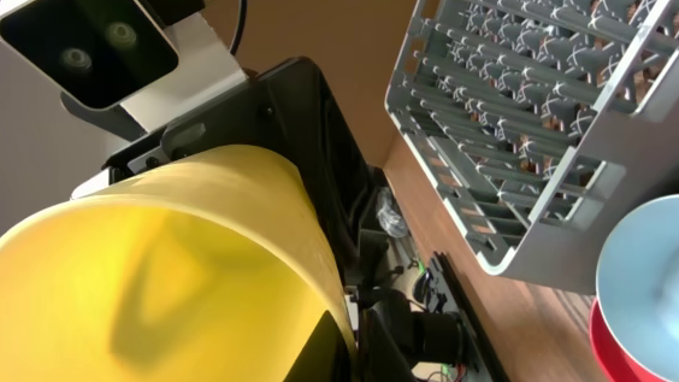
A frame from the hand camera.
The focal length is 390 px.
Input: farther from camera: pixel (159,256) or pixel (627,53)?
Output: pixel (627,53)
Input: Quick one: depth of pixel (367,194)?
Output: 16.3 centimeters
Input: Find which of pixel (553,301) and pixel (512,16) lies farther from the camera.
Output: pixel (512,16)
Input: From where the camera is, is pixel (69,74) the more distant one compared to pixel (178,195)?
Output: yes
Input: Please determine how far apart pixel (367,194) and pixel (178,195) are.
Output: 10.0 centimeters
